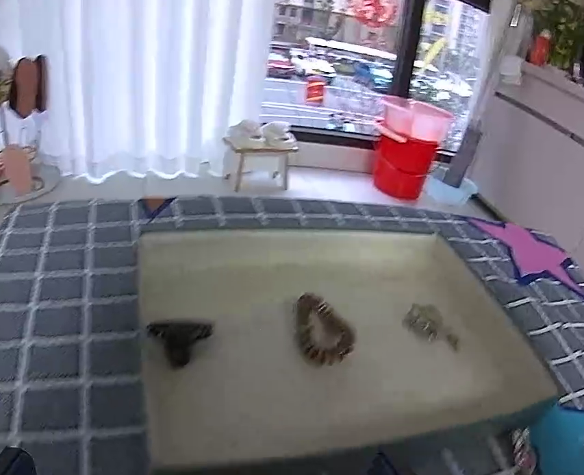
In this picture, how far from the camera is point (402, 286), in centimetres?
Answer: Approx. 38 cm
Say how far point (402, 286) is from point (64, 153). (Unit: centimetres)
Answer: Approx. 175 cm
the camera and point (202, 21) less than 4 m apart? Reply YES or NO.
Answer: YES
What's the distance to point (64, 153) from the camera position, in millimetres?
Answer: Approx. 1676 mm
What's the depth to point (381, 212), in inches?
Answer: Approx. 20 in
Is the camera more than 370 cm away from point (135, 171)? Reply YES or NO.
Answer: NO
